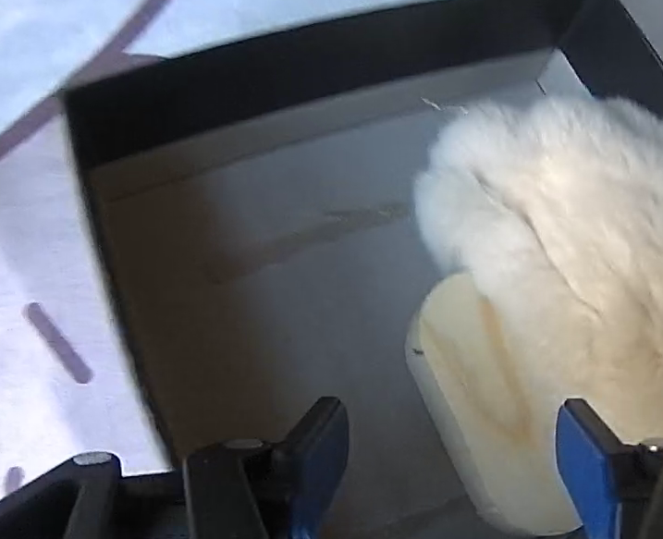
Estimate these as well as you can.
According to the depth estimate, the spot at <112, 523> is 8.5 cm from the camera.
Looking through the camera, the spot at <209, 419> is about 22.2 cm away.
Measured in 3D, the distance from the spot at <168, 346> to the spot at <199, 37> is 13.3 cm.
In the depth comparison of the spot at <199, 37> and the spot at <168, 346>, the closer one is the spot at <168, 346>.
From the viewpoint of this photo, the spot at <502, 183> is 21.7 cm away.
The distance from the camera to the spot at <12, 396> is 22.0 cm.
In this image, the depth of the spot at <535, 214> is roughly 20.5 cm.
